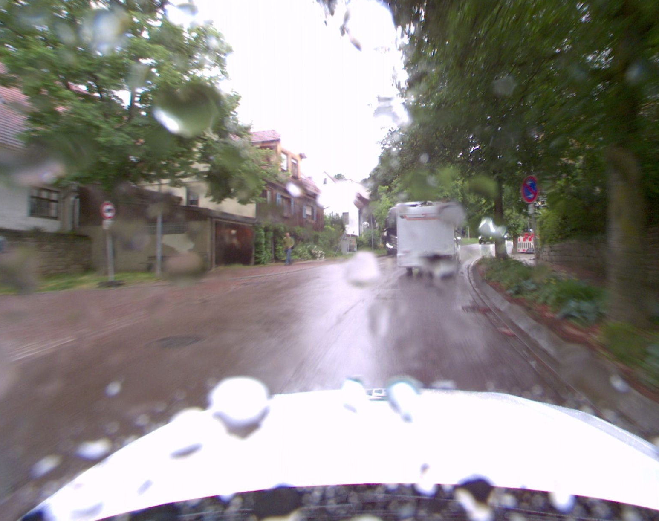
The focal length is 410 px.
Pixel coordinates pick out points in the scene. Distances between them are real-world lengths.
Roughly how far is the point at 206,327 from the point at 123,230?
16375 mm

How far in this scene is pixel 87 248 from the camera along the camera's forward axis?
22190 mm

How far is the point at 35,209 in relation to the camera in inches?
799

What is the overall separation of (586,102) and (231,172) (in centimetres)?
1430

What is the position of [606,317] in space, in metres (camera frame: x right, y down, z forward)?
(3.63, 0.74, 5.06)

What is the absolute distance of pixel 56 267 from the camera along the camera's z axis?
66.3ft

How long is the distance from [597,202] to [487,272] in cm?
462

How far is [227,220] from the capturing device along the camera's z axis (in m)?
21.9

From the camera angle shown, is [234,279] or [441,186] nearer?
[234,279]

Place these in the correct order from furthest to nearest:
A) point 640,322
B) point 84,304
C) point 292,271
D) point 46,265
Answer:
1. point 46,265
2. point 292,271
3. point 84,304
4. point 640,322

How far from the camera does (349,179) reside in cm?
6525

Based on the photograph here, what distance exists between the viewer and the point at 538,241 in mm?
19979

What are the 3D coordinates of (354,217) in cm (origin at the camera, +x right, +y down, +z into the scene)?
(310, -497, 4764)

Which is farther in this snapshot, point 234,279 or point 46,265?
point 46,265

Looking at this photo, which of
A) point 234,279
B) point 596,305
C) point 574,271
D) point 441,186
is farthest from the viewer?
point 441,186

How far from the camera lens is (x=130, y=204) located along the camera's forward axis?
851 inches

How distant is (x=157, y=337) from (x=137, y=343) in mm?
353

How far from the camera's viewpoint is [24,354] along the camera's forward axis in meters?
6.24

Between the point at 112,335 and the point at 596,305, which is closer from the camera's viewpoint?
the point at 596,305

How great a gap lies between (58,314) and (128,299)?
7.54 feet

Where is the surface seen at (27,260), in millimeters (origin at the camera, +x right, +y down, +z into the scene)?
(-12255, -68, 18710)

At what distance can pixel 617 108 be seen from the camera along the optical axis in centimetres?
479

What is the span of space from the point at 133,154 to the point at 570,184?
13.9 metres
